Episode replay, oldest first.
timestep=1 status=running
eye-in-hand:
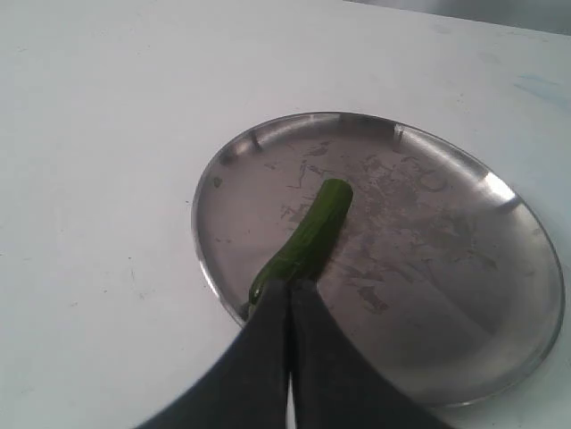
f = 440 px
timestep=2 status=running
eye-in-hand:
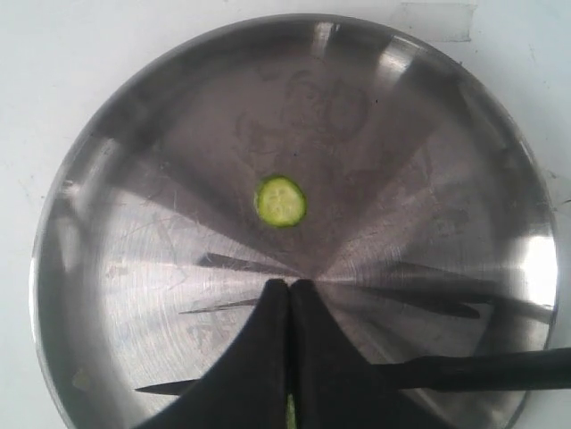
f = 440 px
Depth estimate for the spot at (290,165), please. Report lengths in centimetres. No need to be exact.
Around 21 cm

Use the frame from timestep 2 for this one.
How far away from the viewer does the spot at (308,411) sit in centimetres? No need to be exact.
Around 6 cm

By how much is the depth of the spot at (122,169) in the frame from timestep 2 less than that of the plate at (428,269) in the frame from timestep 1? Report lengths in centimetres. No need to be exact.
9 cm

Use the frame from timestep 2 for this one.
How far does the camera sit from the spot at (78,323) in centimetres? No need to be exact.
Around 21 cm

